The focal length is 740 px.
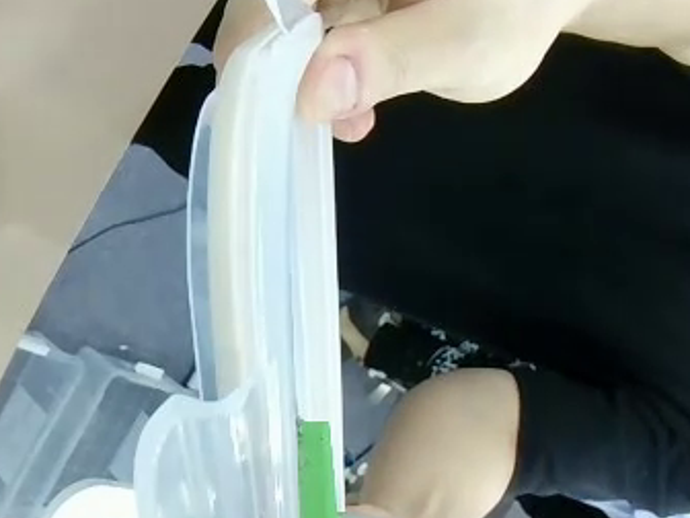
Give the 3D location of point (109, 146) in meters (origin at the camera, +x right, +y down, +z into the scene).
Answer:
(-0.193, -0.095, 0.596)

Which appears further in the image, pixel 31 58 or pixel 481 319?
pixel 481 319

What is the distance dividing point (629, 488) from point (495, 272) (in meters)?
0.207

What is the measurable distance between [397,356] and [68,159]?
82.62 inches

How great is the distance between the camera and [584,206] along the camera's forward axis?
565mm

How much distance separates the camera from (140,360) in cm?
200.7

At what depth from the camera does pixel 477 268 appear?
0.627 metres

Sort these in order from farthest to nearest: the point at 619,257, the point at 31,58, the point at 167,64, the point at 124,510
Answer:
the point at 124,510 > the point at 167,64 > the point at 619,257 > the point at 31,58

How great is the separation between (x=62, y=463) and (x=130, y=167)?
0.830 m

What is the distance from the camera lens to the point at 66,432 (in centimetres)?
184.9

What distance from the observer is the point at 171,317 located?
2.036 meters

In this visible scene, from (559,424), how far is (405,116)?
290mm

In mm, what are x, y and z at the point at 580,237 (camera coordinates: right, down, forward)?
(184, -18, 569)

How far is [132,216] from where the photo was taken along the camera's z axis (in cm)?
179.6

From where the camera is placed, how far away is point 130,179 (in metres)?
1.752

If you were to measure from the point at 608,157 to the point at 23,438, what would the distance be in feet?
5.443

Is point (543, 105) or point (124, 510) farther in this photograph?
point (124, 510)

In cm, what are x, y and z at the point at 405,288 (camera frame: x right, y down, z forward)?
(5.6, 2.7, 68.6)

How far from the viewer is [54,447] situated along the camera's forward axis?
72.33 inches

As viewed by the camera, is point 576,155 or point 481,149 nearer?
point 576,155

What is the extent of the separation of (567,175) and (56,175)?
0.405m

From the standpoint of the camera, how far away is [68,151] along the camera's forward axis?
568mm

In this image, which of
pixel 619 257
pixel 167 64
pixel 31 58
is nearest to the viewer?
pixel 31 58
